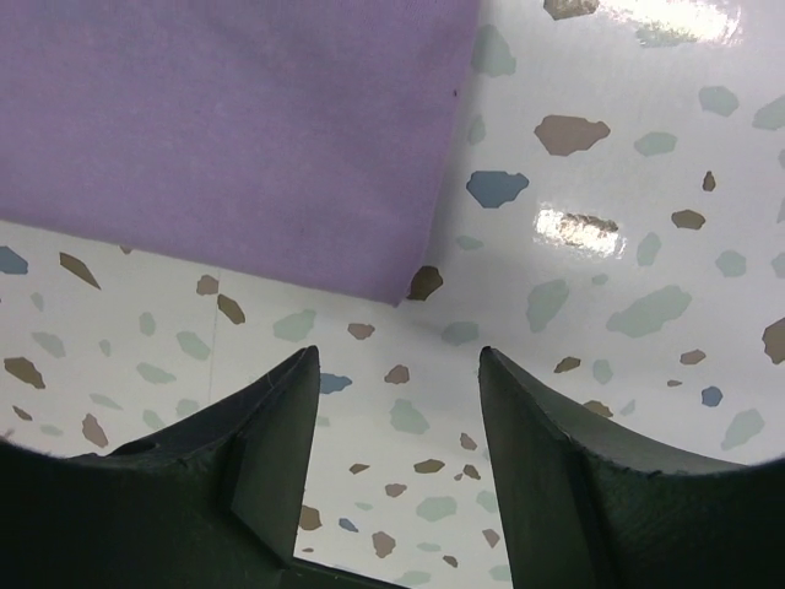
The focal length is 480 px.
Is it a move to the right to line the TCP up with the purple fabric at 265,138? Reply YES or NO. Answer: NO
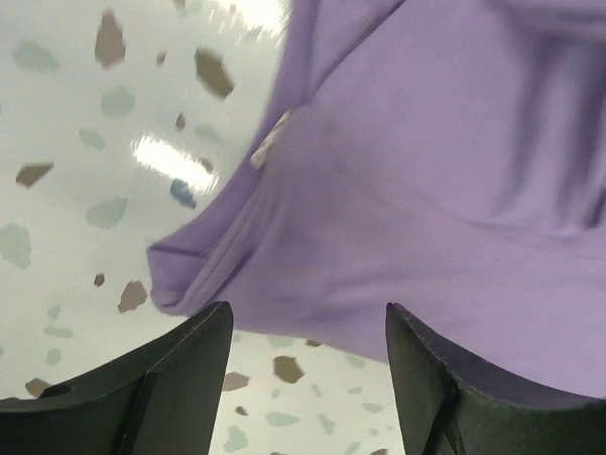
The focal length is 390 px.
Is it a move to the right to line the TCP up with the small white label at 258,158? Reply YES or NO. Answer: NO
